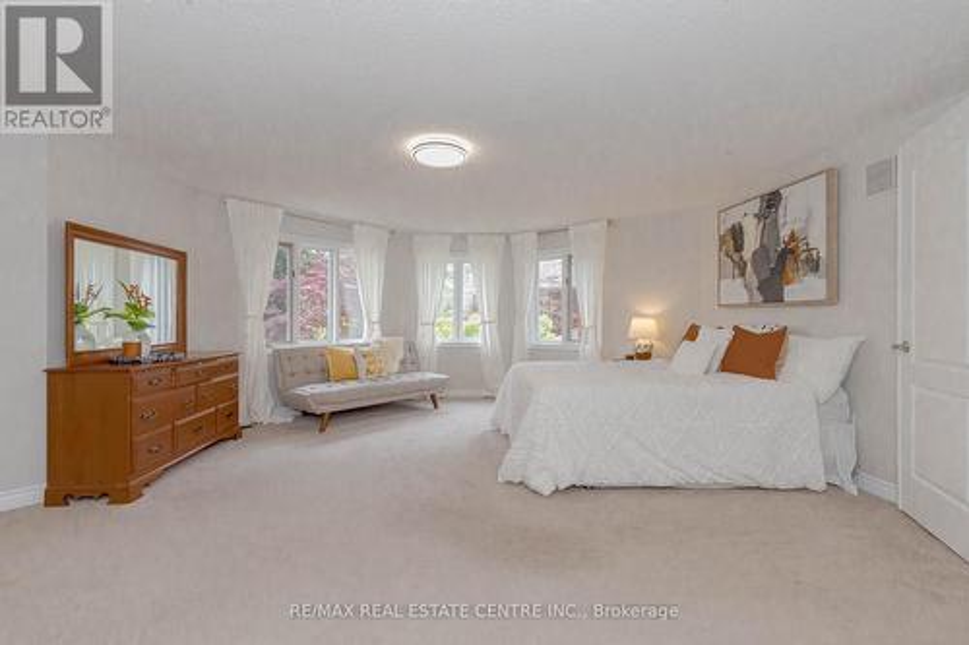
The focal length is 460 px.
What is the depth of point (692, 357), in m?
3.750
